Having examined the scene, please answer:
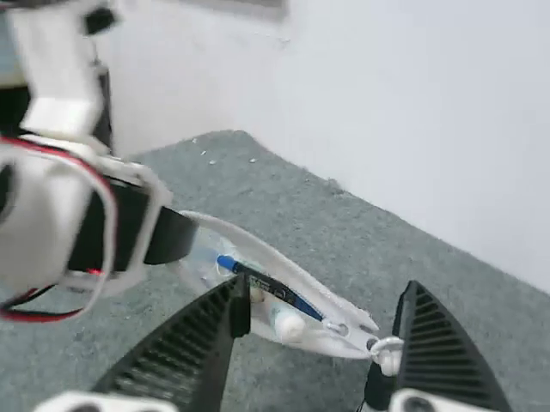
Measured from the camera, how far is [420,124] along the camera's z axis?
0.477 metres

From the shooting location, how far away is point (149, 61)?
90.9cm

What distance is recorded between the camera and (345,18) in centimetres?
50.1

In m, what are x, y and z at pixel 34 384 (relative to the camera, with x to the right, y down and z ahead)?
(-0.188, 0.136, 0.293)

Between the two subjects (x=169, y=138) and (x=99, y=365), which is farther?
(x=169, y=138)

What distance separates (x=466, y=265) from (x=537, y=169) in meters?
0.128

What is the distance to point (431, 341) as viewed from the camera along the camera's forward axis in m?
0.094

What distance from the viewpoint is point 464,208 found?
1.527ft

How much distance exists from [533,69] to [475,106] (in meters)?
0.064

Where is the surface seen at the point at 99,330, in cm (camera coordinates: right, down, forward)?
(-15.6, 10.6, 33.2)

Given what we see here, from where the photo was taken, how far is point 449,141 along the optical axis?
458mm

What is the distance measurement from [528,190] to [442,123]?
11.8 centimetres

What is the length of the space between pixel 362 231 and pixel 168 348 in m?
0.415

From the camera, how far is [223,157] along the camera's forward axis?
598mm

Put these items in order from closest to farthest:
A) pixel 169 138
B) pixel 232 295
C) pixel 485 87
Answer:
pixel 232 295 < pixel 485 87 < pixel 169 138

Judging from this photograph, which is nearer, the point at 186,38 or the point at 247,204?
the point at 247,204

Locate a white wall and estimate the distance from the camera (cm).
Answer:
(405, 94), 47.7 cm

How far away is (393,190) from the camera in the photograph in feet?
1.721
